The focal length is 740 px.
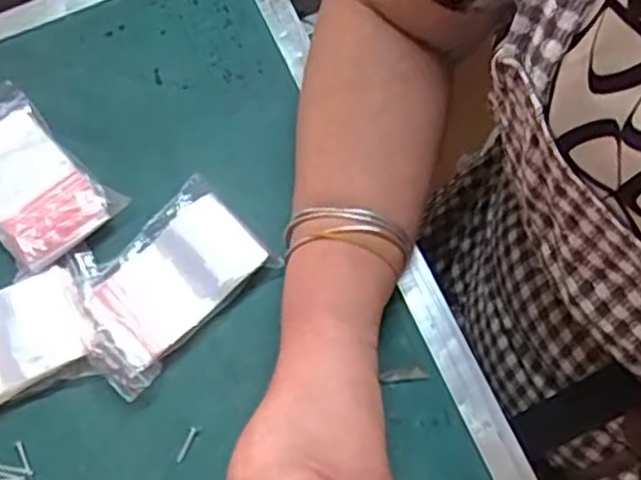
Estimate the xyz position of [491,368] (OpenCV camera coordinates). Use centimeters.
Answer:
(10.6, 8.0, 45.9)

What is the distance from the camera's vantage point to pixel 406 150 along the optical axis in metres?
0.374

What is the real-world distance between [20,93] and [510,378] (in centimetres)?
34.5

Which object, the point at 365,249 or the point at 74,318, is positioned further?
the point at 74,318

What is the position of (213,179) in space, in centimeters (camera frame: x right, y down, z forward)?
(-6.2, -3.5, 42.8)

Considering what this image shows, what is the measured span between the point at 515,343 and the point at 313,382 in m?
0.158

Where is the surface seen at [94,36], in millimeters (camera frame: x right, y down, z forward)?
(-143, -129, 468)

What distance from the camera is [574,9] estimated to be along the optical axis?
258 mm

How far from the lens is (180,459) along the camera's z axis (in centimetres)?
38.6

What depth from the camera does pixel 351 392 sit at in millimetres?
326

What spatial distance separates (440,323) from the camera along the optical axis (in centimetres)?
40.4

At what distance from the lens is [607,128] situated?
259 millimetres

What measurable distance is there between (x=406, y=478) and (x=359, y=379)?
86mm

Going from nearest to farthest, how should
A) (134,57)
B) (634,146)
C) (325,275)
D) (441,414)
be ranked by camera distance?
1. (634,146)
2. (325,275)
3. (441,414)
4. (134,57)

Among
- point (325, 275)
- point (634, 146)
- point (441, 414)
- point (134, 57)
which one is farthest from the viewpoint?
point (134, 57)

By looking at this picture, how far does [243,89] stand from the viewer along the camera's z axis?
0.453m

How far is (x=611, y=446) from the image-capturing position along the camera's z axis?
1.345ft

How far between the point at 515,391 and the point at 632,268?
0.175 m

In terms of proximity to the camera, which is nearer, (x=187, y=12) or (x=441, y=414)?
(x=441, y=414)

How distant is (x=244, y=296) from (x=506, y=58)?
192mm

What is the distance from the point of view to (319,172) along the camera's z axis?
1.239 feet

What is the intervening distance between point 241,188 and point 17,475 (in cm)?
19.6
